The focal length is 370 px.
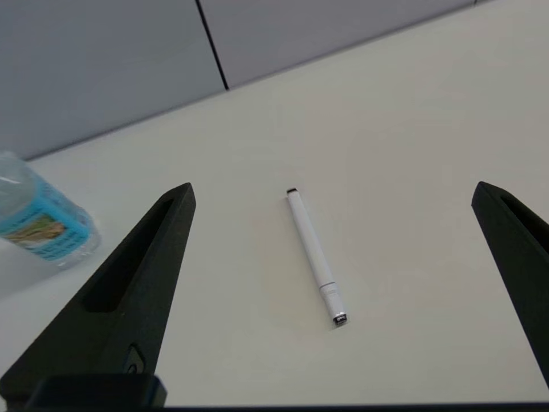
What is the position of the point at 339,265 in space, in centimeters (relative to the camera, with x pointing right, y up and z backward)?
(6.7, -6.1, -37.3)

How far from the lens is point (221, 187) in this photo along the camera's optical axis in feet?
1.46

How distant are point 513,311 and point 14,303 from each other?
1.660 ft

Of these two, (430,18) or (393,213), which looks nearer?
(393,213)

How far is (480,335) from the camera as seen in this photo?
317mm

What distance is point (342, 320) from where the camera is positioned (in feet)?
1.11

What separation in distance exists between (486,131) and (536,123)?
0.06m

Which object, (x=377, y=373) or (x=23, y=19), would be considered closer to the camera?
(x=377, y=373)

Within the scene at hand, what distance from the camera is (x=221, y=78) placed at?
1.681 feet

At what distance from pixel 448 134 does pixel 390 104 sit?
0.275ft

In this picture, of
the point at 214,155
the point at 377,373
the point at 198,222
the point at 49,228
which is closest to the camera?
the point at 377,373

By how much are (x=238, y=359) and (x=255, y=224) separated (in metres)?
0.14

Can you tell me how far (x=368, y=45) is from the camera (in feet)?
1.74

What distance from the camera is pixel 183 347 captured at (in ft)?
1.18

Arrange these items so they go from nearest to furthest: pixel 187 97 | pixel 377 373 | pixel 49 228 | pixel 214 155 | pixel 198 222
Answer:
pixel 377 373 < pixel 49 228 < pixel 198 222 < pixel 214 155 < pixel 187 97

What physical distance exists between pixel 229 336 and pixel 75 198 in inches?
10.46

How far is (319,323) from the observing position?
1.143 ft

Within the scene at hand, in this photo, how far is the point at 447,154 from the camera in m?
0.42

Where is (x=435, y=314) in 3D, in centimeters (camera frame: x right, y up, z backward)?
(15.2, -10.2, -33.3)

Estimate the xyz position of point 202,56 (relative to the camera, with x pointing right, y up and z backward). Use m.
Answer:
(-0.090, 0.189, -0.481)

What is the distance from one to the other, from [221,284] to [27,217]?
18.1 cm

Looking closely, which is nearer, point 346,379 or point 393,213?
point 346,379

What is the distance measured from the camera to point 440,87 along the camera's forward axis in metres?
0.47
